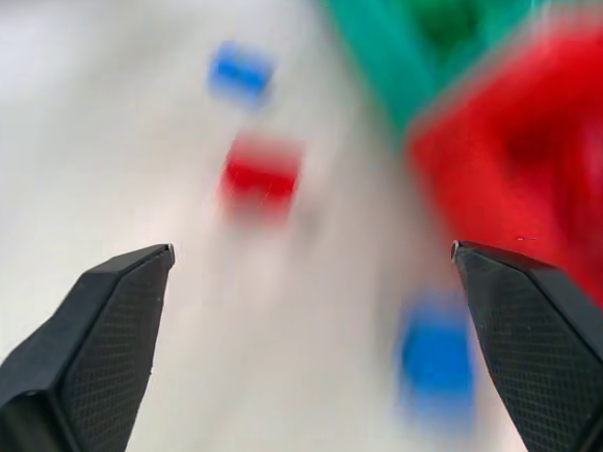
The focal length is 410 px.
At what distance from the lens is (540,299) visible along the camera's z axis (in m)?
0.07

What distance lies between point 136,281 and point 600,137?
185 millimetres

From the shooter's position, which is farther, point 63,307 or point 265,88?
point 265,88

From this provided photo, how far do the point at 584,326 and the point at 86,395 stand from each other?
7.6 centimetres

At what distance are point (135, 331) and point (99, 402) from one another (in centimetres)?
1.6

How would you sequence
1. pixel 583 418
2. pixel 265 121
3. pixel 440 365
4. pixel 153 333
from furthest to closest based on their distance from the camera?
pixel 265 121, pixel 440 365, pixel 153 333, pixel 583 418

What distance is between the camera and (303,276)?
0.607 feet

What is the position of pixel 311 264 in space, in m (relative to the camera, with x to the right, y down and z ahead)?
(0.004, 0.017, 0.188)

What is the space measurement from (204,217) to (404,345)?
0.11 metres

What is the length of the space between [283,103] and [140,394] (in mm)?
189

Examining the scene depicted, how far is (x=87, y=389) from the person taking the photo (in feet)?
0.20

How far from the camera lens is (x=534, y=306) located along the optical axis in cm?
7.1

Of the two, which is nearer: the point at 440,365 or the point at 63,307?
the point at 63,307

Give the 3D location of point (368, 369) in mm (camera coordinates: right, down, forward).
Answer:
(27, 58, 166)

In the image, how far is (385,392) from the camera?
161 millimetres

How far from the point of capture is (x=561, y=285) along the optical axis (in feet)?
0.23

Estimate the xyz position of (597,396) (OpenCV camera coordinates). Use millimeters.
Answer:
(42, 24, 58)

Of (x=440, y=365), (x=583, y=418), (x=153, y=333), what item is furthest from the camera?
(x=440, y=365)

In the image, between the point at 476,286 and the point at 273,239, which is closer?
the point at 476,286

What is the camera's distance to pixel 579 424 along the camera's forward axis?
0.202 ft

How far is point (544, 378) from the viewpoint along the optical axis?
0.226ft

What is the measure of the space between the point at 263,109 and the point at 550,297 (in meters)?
0.19

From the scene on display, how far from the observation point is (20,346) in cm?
6.0
